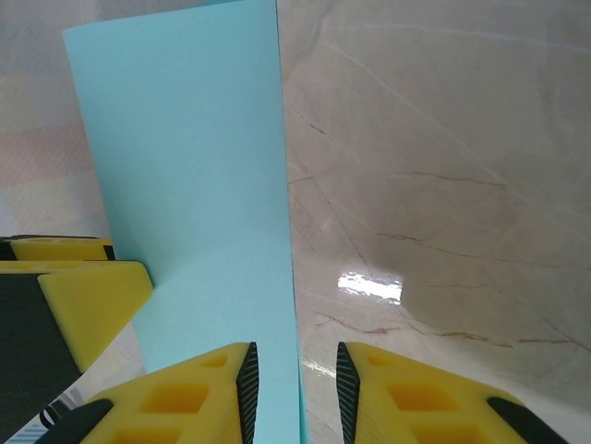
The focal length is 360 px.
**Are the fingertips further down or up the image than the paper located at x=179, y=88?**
down

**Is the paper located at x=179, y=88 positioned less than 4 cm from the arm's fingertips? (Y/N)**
N

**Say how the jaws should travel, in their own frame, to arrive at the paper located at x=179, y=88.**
left: 3.9 cm, then up: 5.9 cm, then forward: 6.1 cm

